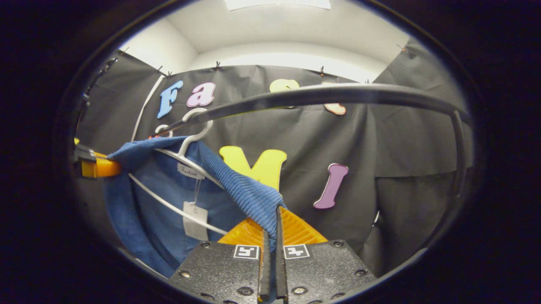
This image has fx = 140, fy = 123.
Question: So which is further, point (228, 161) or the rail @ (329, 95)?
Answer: My answer is point (228, 161).

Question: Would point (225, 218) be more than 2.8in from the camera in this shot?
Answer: Yes

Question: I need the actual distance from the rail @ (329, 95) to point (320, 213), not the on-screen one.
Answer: Roughly 71.8cm.

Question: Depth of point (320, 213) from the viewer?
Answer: 63.5cm.

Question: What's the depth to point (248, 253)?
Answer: 5.6cm or so.

